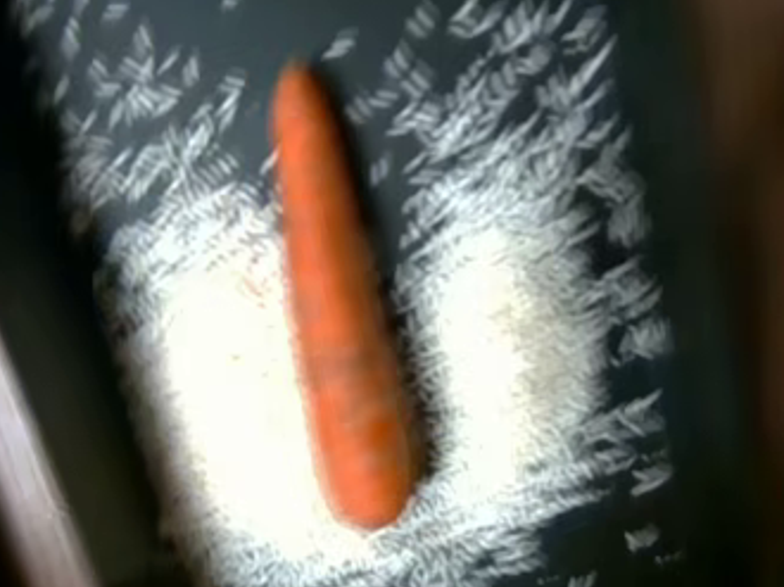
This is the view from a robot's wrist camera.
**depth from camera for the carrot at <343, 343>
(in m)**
Around 0.224 meters.

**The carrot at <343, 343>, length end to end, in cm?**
I'd guess 13.9 centimeters.

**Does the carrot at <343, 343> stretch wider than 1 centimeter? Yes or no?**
yes

